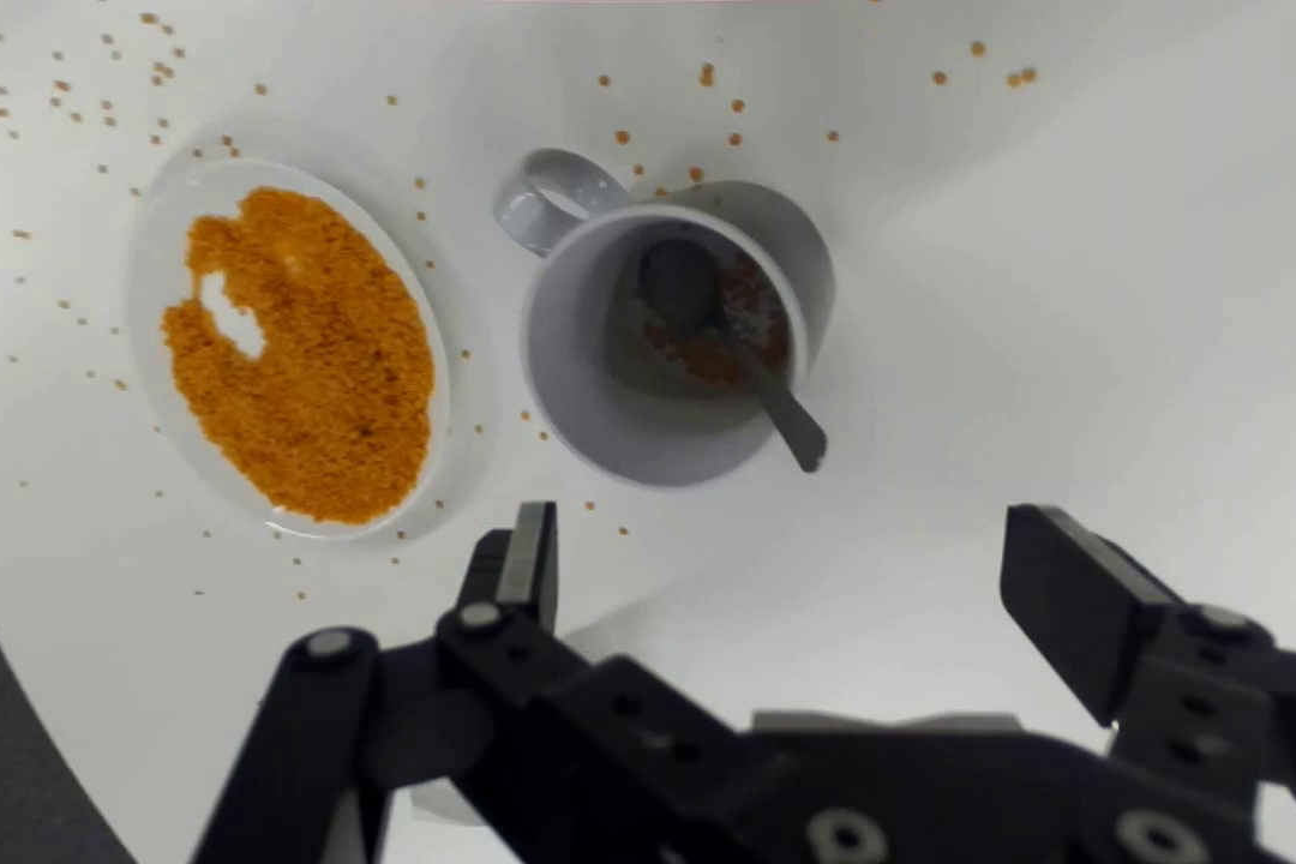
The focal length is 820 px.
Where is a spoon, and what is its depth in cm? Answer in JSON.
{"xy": [678, 268], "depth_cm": 31.6}
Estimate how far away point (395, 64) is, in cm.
34.5
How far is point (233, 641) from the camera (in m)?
0.508
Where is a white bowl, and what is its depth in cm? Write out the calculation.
Pixel: (198, 193)
Endpoints: (214, 162), (359, 535)
Apparent size = √((359 - 214)² + (535 - 162)²) = 400 px
Real size ≈ 18.8 cm
Distance from the camera = focal length × real size / apparent size = 820 × 18.8 / 400 = 38.5 cm
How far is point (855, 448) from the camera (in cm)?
33.4
